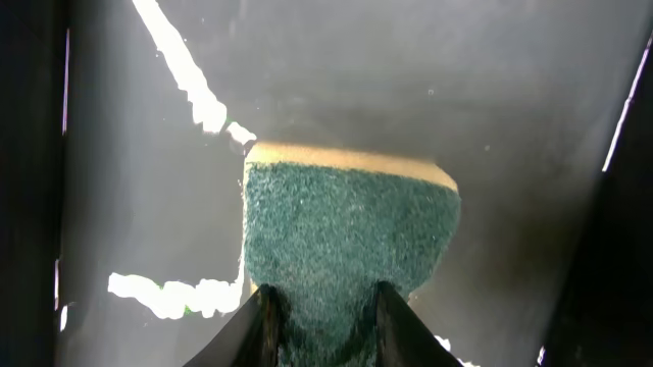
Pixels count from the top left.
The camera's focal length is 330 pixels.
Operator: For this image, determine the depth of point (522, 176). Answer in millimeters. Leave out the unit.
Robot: 107
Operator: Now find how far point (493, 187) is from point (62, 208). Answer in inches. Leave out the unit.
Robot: 5.5
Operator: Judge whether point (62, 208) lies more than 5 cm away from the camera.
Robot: yes
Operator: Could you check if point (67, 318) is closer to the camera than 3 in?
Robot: no
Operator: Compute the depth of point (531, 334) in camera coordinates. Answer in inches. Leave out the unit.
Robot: 4.6
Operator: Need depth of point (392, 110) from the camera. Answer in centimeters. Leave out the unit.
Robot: 10.3
